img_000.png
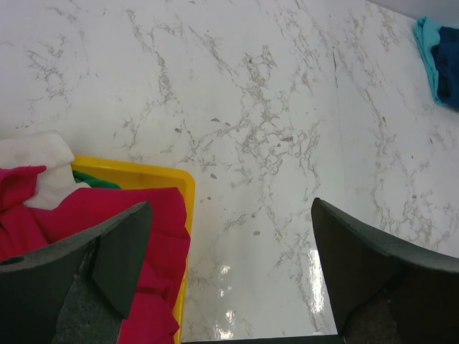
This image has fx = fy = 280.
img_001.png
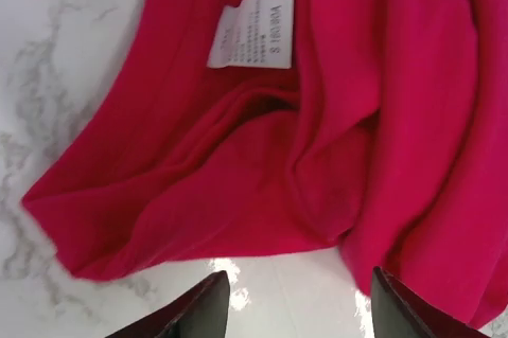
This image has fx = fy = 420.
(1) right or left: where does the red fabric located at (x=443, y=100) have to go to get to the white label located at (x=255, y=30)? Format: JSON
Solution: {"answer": "left"}
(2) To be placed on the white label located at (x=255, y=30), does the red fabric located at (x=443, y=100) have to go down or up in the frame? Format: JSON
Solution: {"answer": "up"}
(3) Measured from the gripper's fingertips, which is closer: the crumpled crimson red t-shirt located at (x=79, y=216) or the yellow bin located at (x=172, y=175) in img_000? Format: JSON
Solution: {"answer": "crumpled crimson red t-shirt"}
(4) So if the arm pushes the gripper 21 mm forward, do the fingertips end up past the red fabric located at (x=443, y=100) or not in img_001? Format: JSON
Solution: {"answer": false}
